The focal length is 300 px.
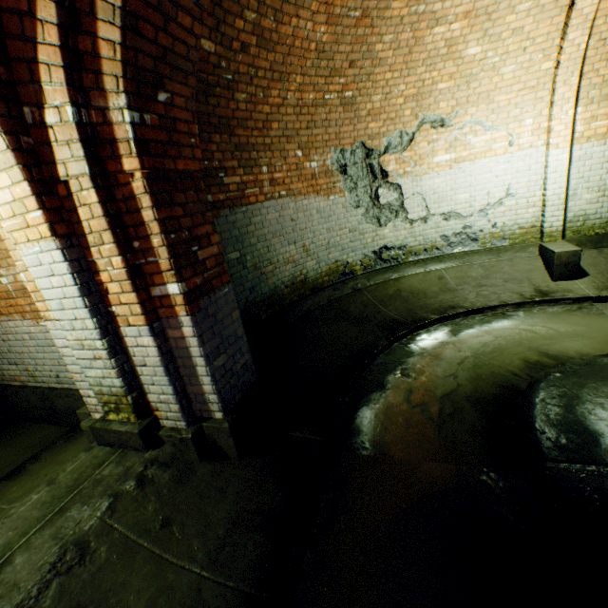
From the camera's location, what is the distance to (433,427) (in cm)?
294

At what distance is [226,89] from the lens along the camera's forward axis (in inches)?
139

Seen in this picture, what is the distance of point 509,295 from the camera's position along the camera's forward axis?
5.09 metres

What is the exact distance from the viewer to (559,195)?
526cm

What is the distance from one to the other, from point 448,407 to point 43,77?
13.6ft

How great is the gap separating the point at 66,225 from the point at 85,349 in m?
1.02

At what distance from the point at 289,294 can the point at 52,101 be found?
11.8 ft

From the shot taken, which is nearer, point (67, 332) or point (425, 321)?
point (67, 332)

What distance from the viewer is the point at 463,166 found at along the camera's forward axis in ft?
18.3

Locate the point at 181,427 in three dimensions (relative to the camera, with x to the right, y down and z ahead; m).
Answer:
(-1.10, 1.11, 2.73)

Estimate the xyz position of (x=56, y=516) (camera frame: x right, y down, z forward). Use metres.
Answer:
(-1.80, 1.55, 2.21)

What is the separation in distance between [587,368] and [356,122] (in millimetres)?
4640

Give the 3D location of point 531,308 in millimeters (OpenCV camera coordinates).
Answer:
(3622, 68, 4840)

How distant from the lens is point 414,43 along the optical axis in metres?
4.50

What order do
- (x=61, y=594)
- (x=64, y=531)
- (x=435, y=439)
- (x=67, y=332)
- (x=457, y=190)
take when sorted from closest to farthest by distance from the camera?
(x=61, y=594), (x=64, y=531), (x=67, y=332), (x=435, y=439), (x=457, y=190)

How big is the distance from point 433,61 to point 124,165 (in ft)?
16.6

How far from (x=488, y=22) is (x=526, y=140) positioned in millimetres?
1914

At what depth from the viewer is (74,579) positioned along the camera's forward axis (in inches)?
73.2

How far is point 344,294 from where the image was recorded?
5.75 m

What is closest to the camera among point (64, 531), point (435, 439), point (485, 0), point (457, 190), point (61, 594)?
point (61, 594)

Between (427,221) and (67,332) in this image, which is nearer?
(67,332)

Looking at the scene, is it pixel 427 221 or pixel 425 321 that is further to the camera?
pixel 427 221

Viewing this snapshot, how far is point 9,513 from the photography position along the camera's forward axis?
232 centimetres
